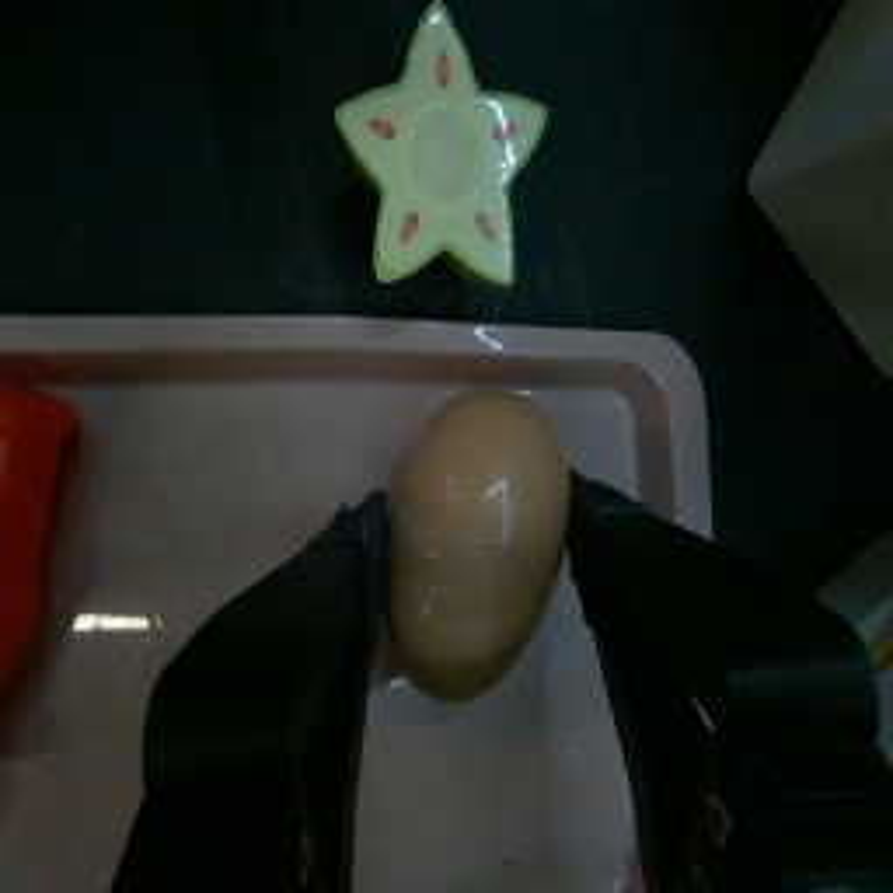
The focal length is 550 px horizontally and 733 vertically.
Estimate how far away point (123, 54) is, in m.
0.13
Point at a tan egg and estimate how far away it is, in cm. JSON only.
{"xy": [479, 535], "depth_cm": 11.7}
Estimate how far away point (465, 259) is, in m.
0.12
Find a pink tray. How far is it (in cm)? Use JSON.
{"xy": [211, 420], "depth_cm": 13.6}
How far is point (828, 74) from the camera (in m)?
0.15
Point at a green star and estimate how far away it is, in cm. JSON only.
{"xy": [441, 141], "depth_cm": 11.9}
